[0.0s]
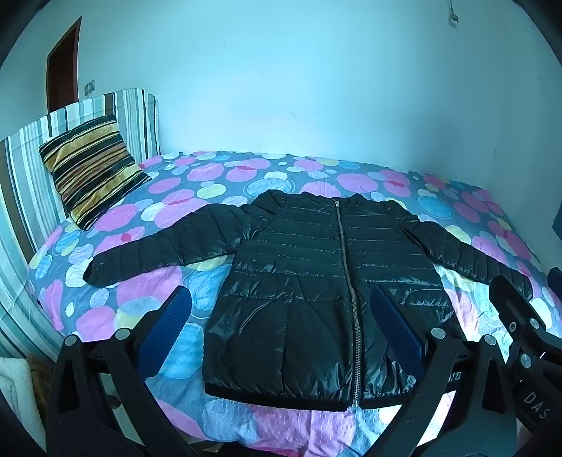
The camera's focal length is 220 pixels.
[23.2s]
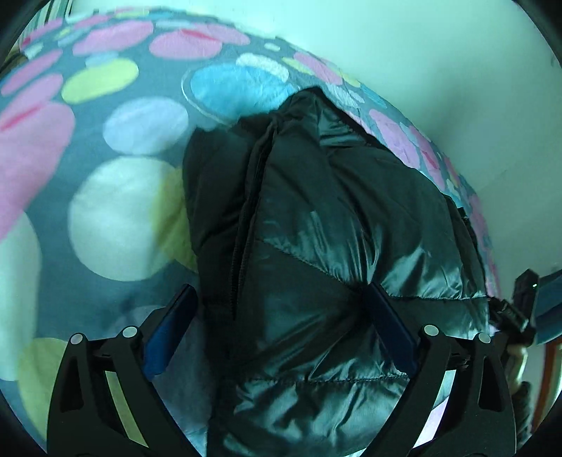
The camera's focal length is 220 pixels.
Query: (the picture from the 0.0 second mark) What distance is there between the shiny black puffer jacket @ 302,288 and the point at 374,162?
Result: 31.3in.
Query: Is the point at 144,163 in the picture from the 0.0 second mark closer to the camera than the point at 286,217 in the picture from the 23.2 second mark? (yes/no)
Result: No.
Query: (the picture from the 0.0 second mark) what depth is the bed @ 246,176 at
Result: 29.9in.
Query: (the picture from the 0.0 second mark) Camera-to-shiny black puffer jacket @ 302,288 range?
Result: 12.6in.
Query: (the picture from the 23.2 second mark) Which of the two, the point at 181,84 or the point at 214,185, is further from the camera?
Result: The point at 181,84.
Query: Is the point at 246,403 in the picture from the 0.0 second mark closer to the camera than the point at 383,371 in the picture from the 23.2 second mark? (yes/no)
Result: No.
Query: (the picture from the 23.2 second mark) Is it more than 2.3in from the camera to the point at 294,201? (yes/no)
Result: Yes.
